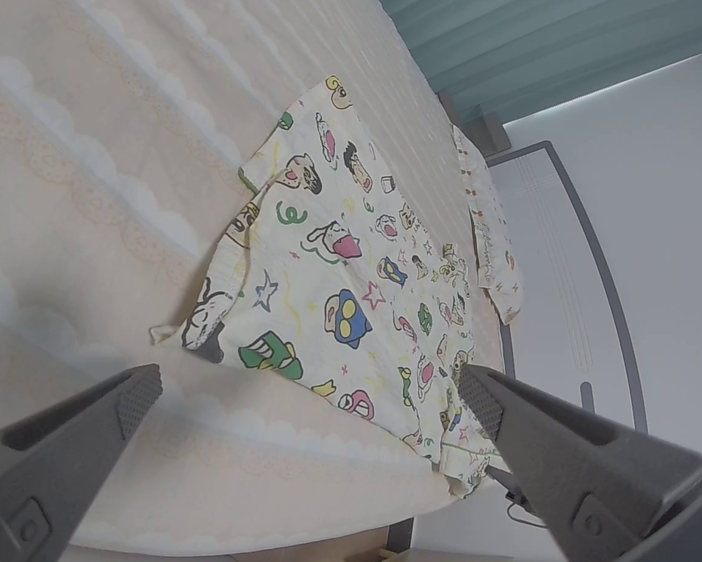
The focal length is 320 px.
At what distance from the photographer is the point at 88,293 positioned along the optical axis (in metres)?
0.107

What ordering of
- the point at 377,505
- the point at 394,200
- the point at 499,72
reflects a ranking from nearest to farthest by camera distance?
the point at 377,505
the point at 394,200
the point at 499,72

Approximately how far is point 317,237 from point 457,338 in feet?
1.393

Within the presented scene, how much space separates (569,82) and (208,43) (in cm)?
204.2

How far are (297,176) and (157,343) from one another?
0.534 feet

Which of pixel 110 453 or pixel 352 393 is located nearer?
pixel 110 453

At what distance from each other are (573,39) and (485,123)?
0.689 meters

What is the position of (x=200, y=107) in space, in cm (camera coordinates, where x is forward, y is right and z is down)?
(17.4, -9.9, -11.3)

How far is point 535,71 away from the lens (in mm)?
1374

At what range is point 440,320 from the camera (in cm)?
50.0

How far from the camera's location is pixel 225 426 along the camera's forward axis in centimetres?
15.9

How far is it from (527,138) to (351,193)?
1.737m

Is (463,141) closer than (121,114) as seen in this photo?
No

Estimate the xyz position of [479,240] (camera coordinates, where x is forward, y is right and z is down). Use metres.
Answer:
(0.972, 0.409, -0.116)

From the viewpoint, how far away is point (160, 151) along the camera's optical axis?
0.146m

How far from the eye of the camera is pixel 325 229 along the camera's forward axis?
0.798 ft

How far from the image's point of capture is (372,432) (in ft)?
0.920

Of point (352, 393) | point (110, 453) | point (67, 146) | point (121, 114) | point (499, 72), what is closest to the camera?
point (110, 453)

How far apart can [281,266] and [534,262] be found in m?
1.349

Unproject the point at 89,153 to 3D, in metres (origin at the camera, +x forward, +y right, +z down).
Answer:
(0.110, -0.124, -0.056)

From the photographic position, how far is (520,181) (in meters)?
1.443

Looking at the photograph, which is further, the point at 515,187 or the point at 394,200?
the point at 515,187

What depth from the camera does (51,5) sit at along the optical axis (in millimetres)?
80
